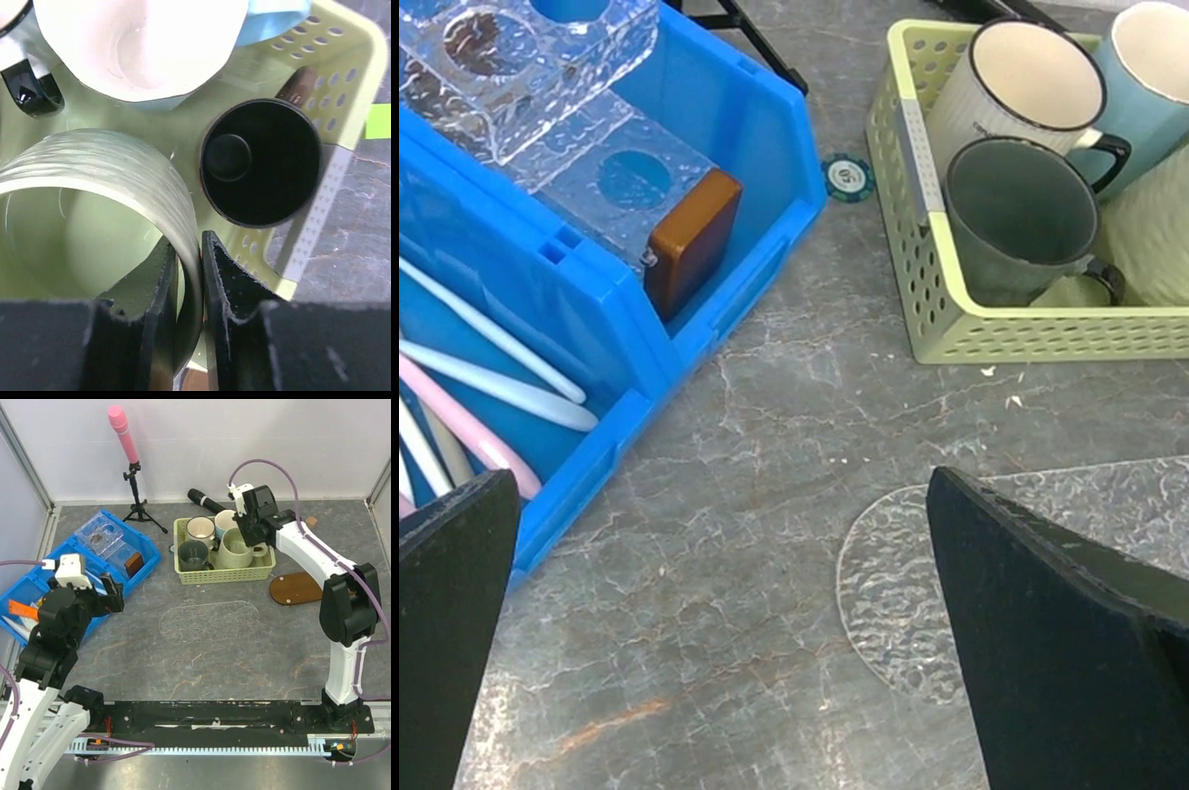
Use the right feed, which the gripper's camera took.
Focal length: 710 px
To bring the tool in line with the brown block located at (689, 239), nudge it left.
The fingertips would draw even with the brown block located at (689, 239) after a forward move of 206 mm.
